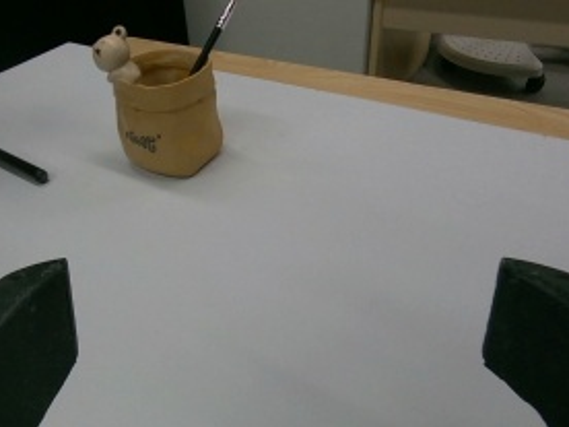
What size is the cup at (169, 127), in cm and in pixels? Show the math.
Actual span ≈ 10.5 cm
Edges: (160, 46), (175, 175)
Span in pixels = √((175 - 160)² + (175 - 46)²) = 130 px
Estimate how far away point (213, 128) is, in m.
0.352
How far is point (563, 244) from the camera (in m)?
0.265
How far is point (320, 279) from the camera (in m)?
0.264
